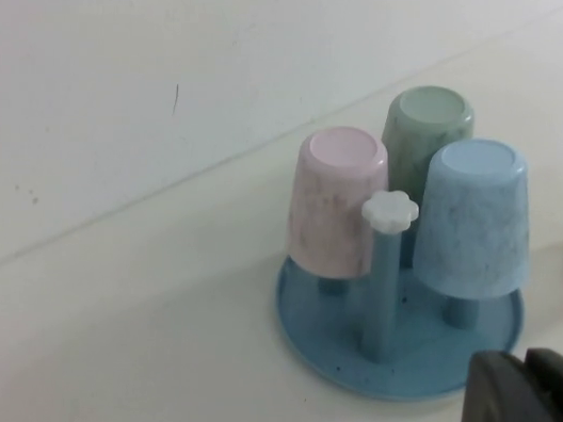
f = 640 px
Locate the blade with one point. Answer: no blade in this image
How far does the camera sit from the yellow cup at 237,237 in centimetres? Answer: yellow cup not found
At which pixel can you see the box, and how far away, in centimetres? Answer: can't see any box
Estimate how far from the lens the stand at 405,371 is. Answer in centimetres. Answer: 47.2
